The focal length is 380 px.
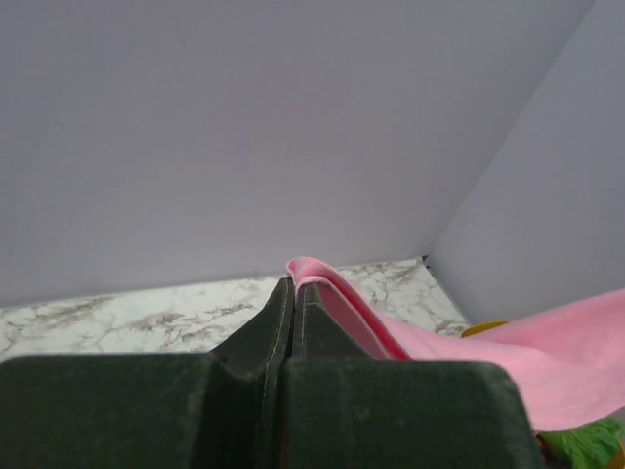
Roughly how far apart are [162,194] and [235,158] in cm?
13.7

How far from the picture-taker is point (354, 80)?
0.629 m

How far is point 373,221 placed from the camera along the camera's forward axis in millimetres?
919

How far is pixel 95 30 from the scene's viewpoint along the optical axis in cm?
44.3

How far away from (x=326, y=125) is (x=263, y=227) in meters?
0.246

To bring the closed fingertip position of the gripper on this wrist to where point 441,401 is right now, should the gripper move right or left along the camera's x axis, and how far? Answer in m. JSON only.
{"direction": "right", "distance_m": 0.017}

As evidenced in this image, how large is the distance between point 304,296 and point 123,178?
569 mm

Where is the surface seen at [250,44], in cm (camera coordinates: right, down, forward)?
(-8.9, -26.8, 52.2)

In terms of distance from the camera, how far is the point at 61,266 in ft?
2.183

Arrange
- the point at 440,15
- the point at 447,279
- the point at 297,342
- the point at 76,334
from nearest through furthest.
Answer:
the point at 297,342, the point at 440,15, the point at 76,334, the point at 447,279

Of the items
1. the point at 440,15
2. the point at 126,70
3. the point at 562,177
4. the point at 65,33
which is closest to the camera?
the point at 65,33

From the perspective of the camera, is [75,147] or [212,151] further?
[212,151]

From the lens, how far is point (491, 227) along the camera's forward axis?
94.1 centimetres

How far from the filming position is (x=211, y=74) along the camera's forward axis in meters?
0.532

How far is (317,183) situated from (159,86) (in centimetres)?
34.0

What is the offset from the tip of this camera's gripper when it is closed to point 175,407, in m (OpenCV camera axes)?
(-0.005, -0.005, -0.118)

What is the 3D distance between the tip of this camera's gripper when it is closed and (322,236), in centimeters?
73.9

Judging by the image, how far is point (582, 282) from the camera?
2.510ft

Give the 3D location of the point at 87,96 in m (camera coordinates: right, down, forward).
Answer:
(-0.295, -0.185, 0.490)

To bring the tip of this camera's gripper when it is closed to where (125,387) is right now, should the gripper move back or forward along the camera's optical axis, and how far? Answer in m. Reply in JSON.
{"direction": "back", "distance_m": 0.117}

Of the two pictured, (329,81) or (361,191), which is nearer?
(329,81)

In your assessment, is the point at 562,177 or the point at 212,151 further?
the point at 562,177

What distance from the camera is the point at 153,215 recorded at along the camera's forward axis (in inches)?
26.18

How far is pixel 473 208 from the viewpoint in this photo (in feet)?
3.239

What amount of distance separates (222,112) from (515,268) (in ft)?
2.408

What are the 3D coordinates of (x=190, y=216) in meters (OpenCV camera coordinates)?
(-0.226, -0.041, 0.696)

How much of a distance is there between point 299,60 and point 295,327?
552 millimetres
